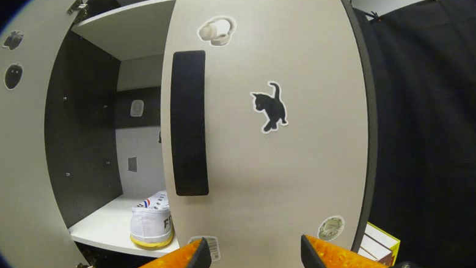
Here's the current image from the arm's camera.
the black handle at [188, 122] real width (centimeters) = 2.8
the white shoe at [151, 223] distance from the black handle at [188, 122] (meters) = 0.179
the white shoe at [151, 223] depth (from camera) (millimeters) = 223
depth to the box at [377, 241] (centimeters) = 28.9
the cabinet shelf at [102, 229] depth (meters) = 0.259
